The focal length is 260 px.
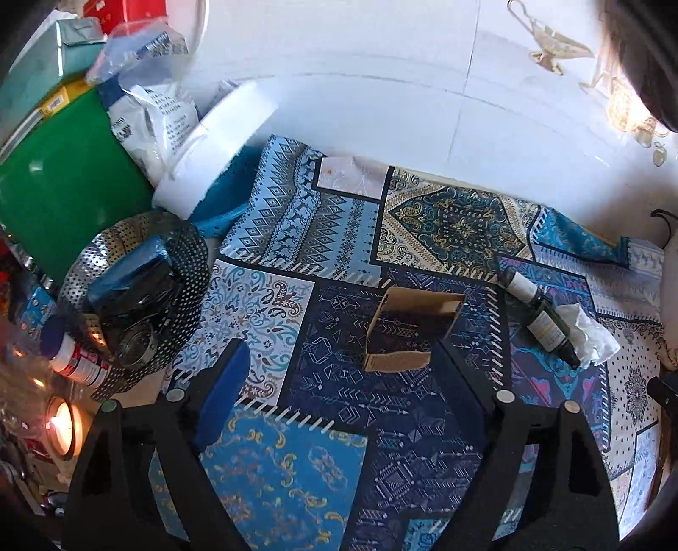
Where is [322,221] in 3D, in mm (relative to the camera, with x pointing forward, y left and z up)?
(332, 22, 67)

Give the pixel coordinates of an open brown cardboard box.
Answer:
(413,329)

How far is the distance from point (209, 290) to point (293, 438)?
18.0cm

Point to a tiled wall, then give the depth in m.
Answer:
(382, 85), 0.250 m

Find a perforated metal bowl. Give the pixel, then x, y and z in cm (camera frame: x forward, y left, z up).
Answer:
(190, 285), at (21.5, 13.9, -1.2)

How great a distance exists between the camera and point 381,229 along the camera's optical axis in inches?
12.83

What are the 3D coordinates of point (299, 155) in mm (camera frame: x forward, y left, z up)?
(327, 55, 160)

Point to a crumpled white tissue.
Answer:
[591,335]

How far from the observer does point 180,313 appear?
0.20 metres

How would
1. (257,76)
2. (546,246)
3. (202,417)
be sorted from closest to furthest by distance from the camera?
(202,417), (257,76), (546,246)

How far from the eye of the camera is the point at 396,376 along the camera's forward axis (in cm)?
21.8

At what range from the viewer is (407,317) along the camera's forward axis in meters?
0.25

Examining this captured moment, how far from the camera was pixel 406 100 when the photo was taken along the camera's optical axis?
25.8 cm

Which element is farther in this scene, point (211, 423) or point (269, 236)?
point (269, 236)

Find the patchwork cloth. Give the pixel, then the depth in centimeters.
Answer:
(305, 242), 31.1 centimeters

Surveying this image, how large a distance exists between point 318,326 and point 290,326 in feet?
0.09

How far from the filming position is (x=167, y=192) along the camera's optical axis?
0.664ft

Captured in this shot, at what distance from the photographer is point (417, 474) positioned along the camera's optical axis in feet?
0.53

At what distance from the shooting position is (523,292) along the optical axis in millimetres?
247

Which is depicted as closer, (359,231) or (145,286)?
(145,286)

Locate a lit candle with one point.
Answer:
(59, 424)

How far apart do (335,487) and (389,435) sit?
6.5 centimetres

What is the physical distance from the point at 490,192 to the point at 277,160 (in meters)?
0.30
